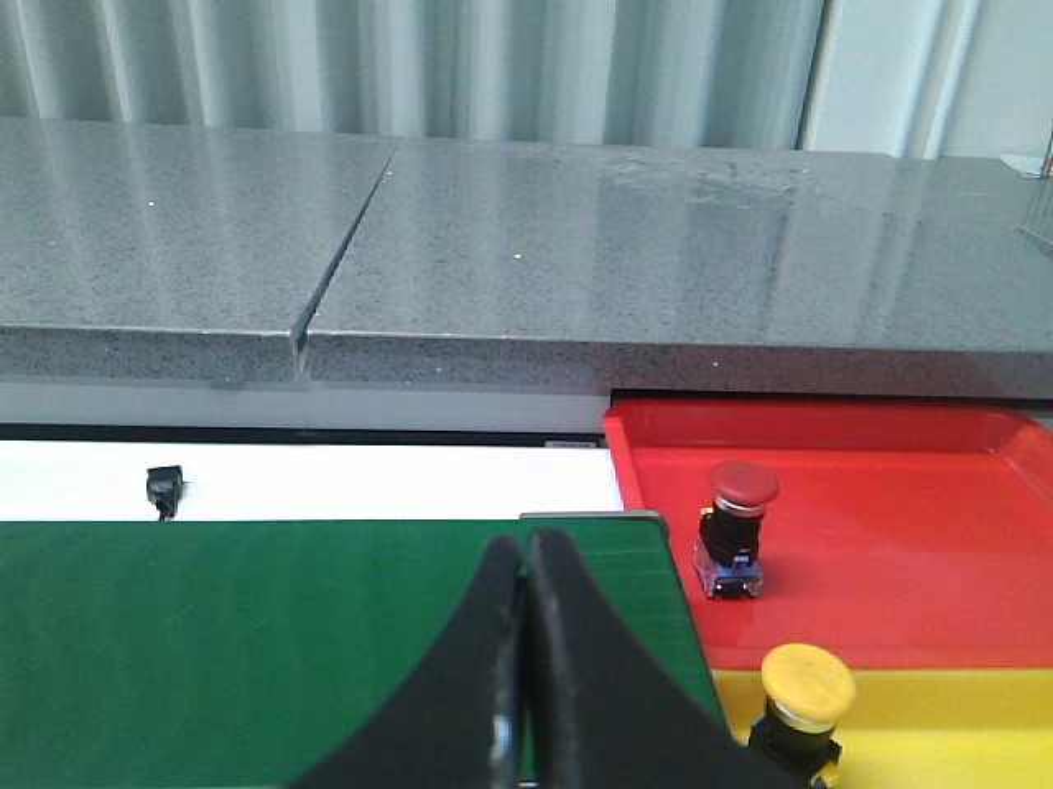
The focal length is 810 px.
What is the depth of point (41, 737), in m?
0.306
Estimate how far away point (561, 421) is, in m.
0.613
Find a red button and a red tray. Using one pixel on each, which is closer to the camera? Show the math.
Red button: pixel (747, 484), depth ~ 45.2 cm
Red tray: pixel (909, 530), depth ~ 54.0 cm
Depths: 45.2 < 54.0
Answer: red button
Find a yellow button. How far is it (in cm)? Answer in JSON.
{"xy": [810, 682], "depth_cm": 33.3}
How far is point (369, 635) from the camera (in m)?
0.356
